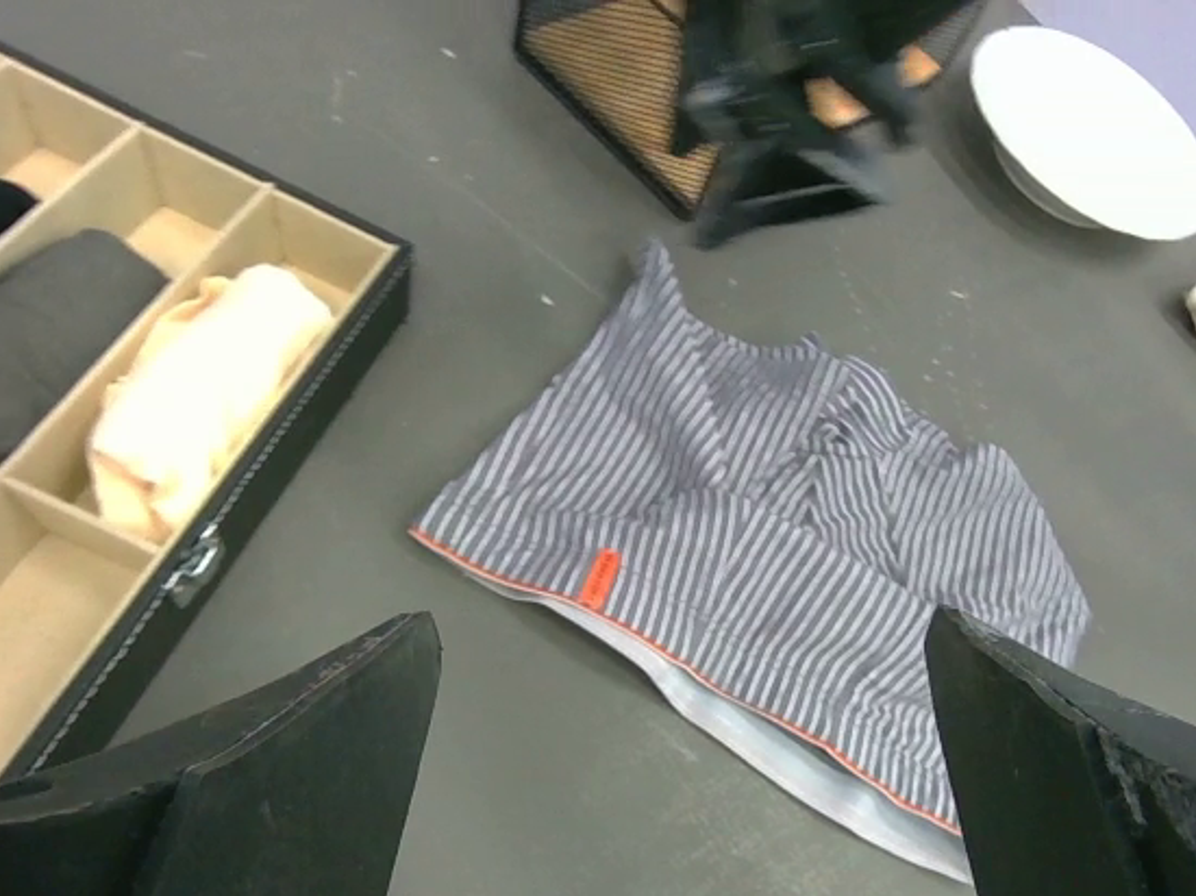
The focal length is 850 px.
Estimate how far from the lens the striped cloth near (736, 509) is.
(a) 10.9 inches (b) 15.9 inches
(b) 15.9 inches
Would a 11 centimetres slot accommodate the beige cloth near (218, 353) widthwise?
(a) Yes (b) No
(a) Yes
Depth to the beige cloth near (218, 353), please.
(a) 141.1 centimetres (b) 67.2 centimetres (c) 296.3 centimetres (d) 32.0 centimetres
(d) 32.0 centimetres
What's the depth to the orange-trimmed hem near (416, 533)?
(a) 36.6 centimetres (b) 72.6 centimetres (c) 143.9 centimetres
(a) 36.6 centimetres
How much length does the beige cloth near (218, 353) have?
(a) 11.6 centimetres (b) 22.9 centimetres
(a) 11.6 centimetres
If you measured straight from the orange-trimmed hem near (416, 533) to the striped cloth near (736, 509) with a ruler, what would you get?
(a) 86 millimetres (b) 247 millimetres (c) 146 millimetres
(c) 146 millimetres
